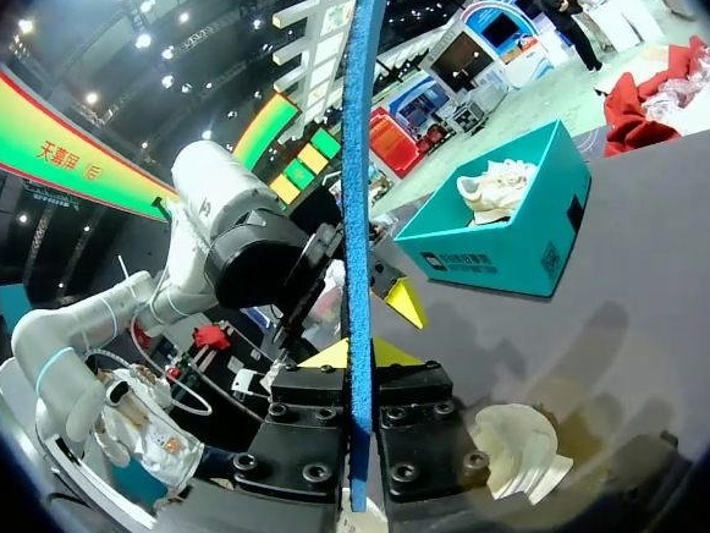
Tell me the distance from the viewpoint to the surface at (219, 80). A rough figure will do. 4.5 meters.
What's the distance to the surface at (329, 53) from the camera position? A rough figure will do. Approximately 6.0 meters.
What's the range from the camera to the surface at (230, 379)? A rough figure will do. About 1.8 meters.
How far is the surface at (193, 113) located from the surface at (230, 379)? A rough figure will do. Somewhere around 6.4 meters.
